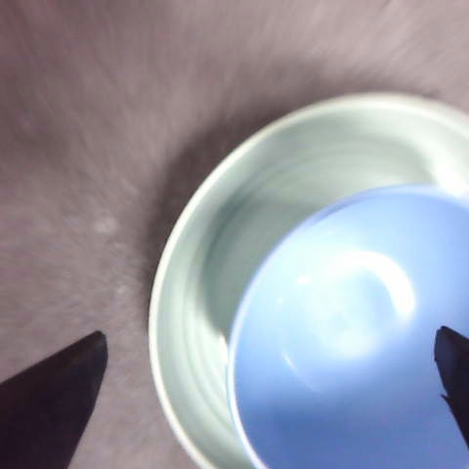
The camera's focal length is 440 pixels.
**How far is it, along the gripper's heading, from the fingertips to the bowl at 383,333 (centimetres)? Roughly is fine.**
10 cm

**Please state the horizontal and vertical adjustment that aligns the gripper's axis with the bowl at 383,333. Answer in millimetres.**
57 mm right / 59 mm down

